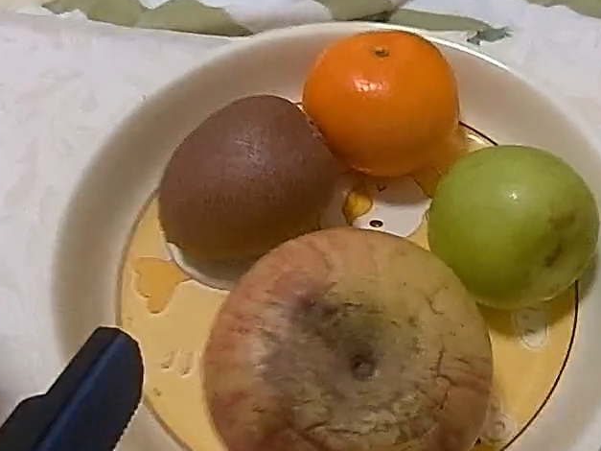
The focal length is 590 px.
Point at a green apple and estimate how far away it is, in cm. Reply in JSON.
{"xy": [513, 225], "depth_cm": 16.1}
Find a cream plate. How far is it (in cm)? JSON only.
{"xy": [97, 206], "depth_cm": 19.2}
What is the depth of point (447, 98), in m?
0.204
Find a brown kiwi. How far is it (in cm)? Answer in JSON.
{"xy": [244, 190], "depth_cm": 17.8}
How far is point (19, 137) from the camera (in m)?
0.245
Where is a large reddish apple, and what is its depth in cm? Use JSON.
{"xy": [349, 367], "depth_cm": 11.9}
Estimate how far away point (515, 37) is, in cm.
28.8
